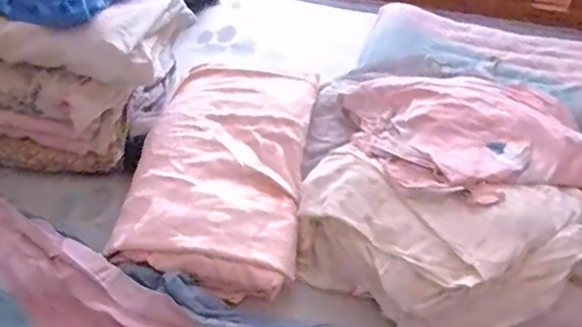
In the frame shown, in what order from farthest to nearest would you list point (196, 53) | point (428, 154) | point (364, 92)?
point (196, 53)
point (364, 92)
point (428, 154)

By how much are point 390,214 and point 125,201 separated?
0.42 m

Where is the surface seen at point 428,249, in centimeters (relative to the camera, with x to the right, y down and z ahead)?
(18.2, 11.8, 77.6)

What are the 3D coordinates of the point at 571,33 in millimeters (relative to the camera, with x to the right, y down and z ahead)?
(702, -329, 1519)

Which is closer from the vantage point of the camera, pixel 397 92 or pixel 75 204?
pixel 75 204

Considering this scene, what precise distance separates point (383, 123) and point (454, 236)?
0.31m

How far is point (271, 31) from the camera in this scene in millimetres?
1494

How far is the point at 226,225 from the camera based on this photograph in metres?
0.83

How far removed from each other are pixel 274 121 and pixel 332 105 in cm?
17.4

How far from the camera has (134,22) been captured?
36.96 inches

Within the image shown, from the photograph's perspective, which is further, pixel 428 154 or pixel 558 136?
pixel 558 136

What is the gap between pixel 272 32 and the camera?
1.49 metres

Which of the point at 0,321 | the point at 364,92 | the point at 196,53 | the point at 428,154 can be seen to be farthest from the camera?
the point at 196,53

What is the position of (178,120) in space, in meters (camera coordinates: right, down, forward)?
(-0.211, -0.078, 1.001)

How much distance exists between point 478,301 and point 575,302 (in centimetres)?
16.5

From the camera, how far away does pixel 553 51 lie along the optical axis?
1369mm

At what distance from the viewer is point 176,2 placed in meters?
1.08

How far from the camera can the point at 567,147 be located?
3.231 ft

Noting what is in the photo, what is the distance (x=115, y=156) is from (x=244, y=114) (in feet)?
0.82

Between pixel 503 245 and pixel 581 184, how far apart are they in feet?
0.91

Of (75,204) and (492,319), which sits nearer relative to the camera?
(492,319)

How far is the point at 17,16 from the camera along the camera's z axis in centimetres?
85.3

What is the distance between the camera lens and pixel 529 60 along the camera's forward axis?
1344 mm
